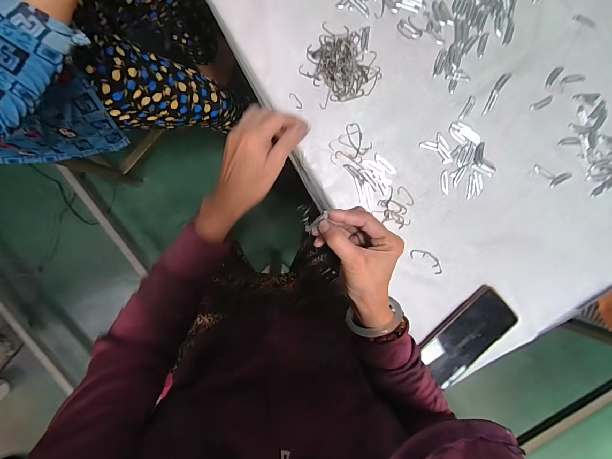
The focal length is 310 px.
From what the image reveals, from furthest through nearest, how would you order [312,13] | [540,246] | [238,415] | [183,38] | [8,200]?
[8,200] → [183,38] → [540,246] → [312,13] → [238,415]

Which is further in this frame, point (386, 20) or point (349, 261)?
point (386, 20)

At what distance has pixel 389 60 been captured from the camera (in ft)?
1.474

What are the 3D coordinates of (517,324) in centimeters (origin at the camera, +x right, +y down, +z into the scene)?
(33.3, 15.0, 48.5)

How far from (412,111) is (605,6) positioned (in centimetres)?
33.1

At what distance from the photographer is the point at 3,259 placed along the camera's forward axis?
1.185 m

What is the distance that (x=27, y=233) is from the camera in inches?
46.80

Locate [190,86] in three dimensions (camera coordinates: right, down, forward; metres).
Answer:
(-0.235, -0.290, 0.623)

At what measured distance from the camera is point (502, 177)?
0.469m

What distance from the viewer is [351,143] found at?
452 mm

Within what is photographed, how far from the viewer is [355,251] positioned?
301 mm

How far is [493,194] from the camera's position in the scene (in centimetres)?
47.5

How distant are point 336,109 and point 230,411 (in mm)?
395

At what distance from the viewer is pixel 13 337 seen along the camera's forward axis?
1.239 m

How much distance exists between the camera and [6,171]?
1.156 meters

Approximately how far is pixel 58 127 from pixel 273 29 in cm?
40.3

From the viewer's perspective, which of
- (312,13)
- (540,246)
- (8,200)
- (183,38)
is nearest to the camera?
(312,13)

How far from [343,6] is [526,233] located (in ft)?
1.448

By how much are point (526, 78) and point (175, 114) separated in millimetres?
617

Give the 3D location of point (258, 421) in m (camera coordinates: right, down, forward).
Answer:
(-0.041, 0.167, 0.267)

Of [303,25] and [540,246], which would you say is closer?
[303,25]

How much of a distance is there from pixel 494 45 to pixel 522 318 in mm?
419

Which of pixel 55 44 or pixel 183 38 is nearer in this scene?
pixel 55 44
